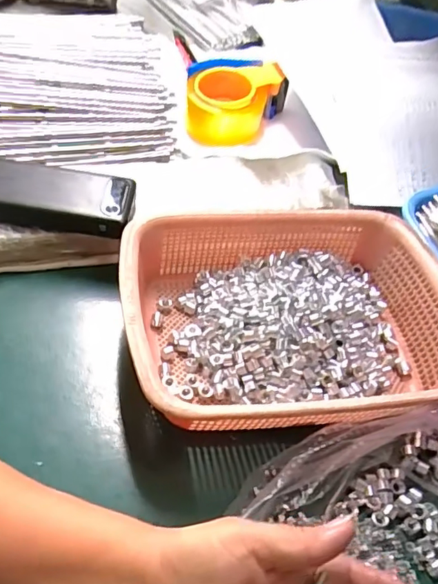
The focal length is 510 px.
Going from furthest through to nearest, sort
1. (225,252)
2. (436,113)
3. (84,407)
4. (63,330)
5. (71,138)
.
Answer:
(436,113), (71,138), (225,252), (63,330), (84,407)

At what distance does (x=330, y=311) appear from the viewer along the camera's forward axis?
477 mm

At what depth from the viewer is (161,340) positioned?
46.5 centimetres

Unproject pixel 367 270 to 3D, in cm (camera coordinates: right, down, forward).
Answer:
(15.2, -2.0, 55.6)

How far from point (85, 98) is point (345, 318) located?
15.28 inches

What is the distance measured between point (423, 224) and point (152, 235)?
27.7 cm

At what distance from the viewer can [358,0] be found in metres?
0.803

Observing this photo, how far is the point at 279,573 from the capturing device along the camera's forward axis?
10.46 inches

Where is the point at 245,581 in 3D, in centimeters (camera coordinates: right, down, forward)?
(1.4, 15.4, 25.9)

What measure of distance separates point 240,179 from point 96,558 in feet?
1.489

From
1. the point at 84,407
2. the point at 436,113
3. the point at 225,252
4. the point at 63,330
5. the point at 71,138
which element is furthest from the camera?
the point at 436,113

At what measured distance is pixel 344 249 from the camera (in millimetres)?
553

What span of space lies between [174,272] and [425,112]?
0.391 meters

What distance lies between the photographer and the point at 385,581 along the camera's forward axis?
0.940 ft

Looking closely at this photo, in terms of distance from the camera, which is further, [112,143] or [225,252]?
[112,143]

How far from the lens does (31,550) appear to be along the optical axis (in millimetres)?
270

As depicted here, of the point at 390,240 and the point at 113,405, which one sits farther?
the point at 390,240

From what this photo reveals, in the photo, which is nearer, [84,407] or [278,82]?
[84,407]

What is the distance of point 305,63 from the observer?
869mm

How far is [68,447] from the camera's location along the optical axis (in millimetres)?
392

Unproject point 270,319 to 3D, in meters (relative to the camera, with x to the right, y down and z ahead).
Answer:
(0.044, 0.026, 0.462)

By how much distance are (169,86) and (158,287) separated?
0.299 metres

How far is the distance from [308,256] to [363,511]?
249mm
